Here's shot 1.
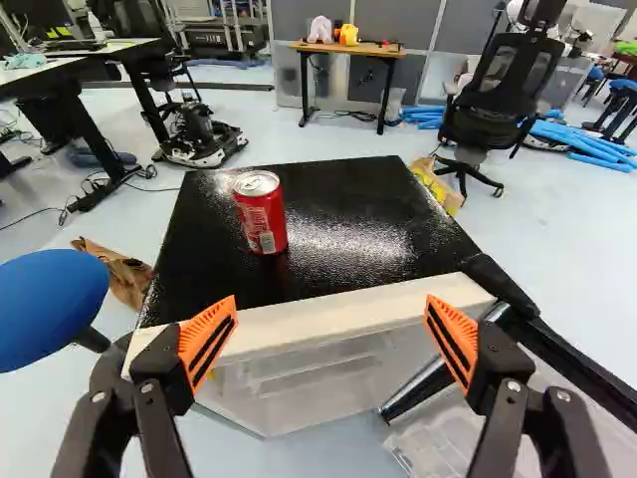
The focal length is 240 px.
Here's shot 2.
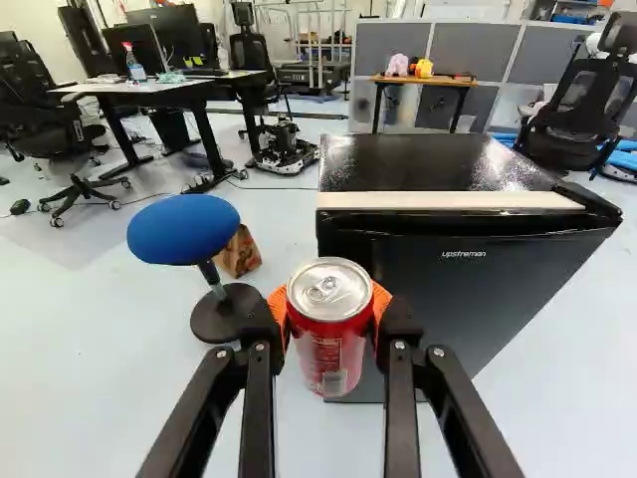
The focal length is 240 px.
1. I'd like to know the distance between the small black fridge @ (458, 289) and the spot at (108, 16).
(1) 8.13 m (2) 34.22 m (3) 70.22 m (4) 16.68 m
1
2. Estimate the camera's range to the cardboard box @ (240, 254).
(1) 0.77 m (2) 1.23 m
2
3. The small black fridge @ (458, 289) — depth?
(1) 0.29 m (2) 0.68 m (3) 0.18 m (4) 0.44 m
4
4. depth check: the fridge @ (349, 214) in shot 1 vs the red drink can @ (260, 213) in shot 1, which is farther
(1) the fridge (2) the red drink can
1
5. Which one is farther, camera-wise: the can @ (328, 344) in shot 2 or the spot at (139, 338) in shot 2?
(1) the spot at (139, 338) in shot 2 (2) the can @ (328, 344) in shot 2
1
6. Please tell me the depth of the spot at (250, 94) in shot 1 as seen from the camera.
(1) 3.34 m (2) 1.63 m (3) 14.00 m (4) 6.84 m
1
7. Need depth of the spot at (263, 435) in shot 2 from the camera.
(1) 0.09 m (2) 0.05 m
1
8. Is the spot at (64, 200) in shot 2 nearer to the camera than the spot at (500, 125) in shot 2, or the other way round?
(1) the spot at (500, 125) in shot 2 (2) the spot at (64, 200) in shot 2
2
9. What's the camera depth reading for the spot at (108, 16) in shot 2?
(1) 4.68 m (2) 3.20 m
1
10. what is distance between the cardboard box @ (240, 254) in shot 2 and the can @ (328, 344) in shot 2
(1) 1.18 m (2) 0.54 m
1
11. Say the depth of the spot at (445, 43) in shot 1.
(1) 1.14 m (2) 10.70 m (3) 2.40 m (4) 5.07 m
3
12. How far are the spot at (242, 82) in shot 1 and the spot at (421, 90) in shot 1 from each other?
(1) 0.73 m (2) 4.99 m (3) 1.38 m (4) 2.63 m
4
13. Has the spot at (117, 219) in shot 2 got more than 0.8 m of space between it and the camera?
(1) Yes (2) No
1
